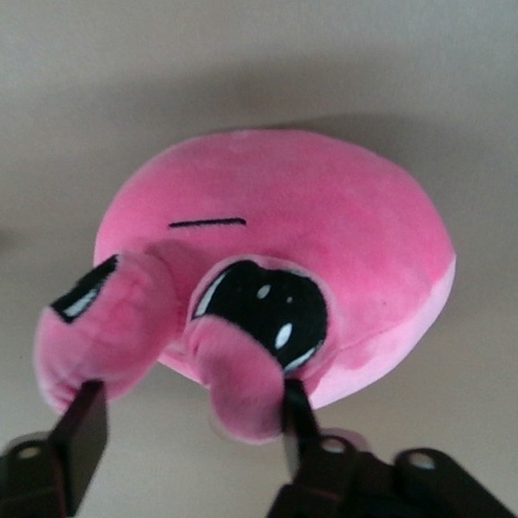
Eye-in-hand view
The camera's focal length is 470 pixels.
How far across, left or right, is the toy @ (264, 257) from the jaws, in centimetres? 2.6 cm to the right
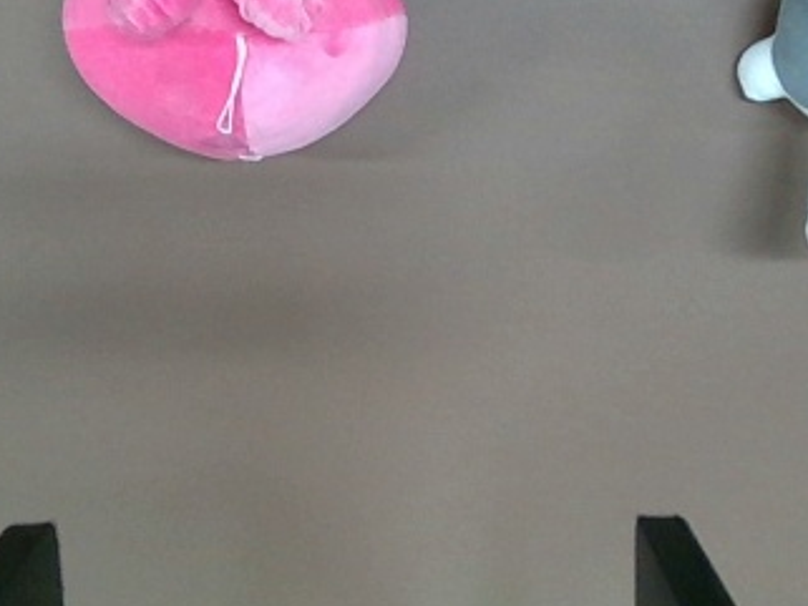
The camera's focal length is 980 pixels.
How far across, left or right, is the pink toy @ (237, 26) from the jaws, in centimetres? 7.2 cm to the left
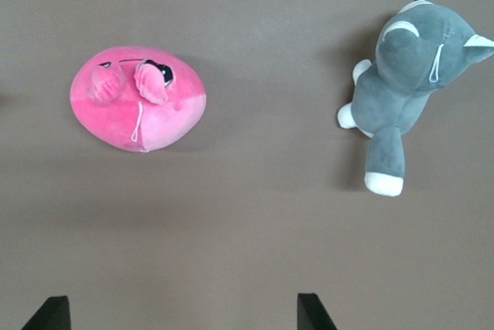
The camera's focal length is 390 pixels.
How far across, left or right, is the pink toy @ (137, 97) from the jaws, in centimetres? 7.5 cm to the left
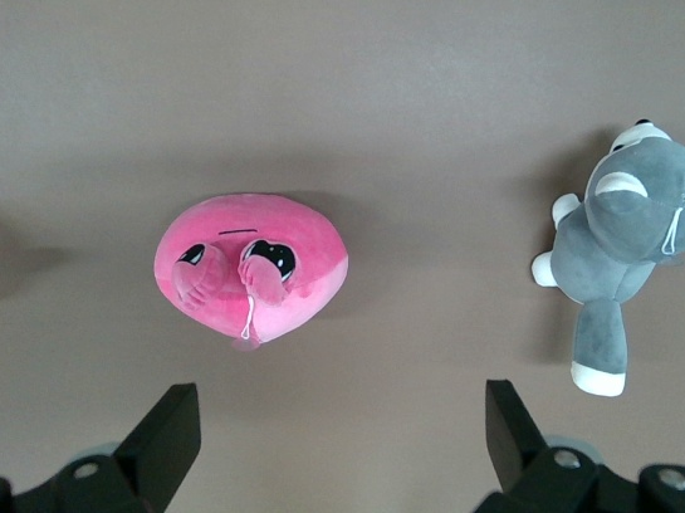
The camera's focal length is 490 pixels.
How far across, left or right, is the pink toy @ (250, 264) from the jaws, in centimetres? 8.5 cm to the left
